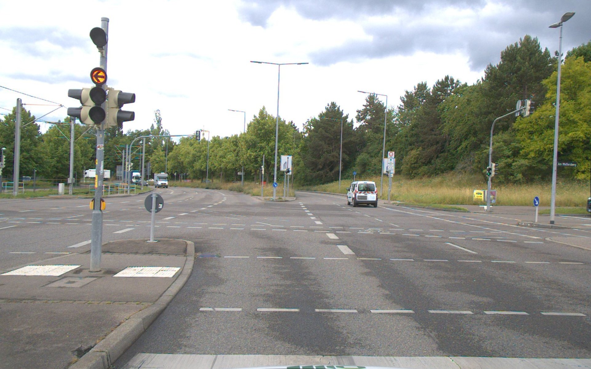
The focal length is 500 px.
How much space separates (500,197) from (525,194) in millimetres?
2017

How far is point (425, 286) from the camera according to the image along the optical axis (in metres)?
7.47

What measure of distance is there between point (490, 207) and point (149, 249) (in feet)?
99.7

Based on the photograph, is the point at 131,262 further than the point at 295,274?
Yes

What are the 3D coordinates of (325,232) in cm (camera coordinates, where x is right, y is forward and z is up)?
(79, 1550, -152)

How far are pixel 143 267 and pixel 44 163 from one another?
7088cm

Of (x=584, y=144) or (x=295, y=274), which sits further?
(x=584, y=144)

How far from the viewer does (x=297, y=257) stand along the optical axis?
1014cm

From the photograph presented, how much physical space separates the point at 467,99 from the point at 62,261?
6356 cm

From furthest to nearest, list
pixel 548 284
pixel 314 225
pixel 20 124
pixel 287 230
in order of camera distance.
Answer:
pixel 20 124
pixel 314 225
pixel 287 230
pixel 548 284

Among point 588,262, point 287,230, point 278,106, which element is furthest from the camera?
point 278,106

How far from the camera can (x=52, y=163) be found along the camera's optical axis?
70.0 m

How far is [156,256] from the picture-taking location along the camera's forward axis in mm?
9771

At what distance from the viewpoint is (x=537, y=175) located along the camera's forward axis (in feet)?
160

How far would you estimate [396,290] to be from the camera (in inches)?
286

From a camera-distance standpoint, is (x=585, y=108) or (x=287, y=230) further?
(x=585, y=108)

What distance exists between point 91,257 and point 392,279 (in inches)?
222

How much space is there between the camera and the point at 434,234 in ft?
50.6

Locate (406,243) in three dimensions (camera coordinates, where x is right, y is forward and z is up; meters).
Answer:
(2.74, 12.85, -1.53)

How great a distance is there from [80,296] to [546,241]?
491 inches

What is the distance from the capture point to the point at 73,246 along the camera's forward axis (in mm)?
11148

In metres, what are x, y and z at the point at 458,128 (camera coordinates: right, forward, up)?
(19.16, 60.28, 6.11)

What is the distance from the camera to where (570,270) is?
9.18 meters
